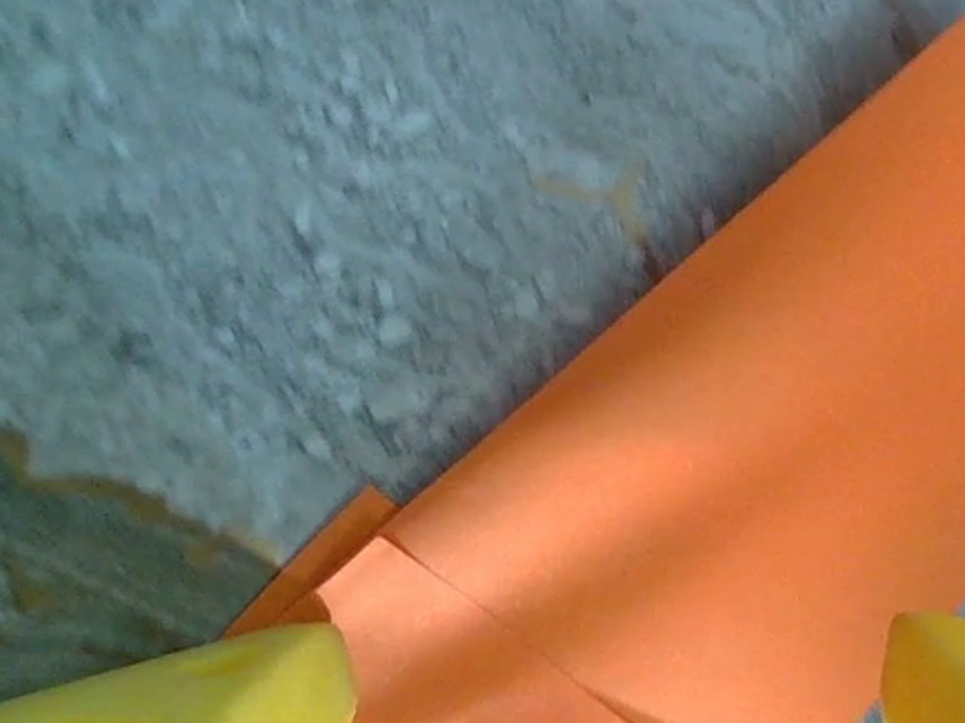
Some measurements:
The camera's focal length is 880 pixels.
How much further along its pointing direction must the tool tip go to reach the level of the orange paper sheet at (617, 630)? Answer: 0.6 inches
